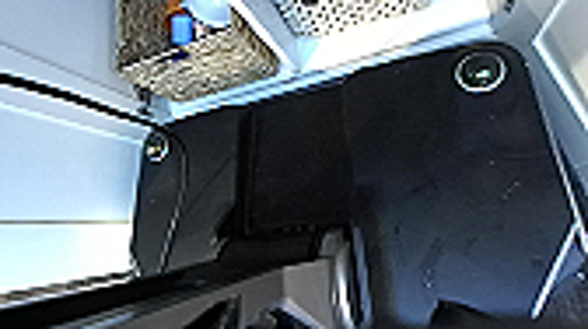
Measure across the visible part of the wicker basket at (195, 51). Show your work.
Actual size ≈ 36.4 cm
Edge pixels: (117, 46), (274, 58)
Size in pixels = √((274 - 117)² + (58 - 46)²) = 157 px
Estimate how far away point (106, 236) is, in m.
0.63
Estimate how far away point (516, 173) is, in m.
0.35
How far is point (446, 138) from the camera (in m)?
0.39
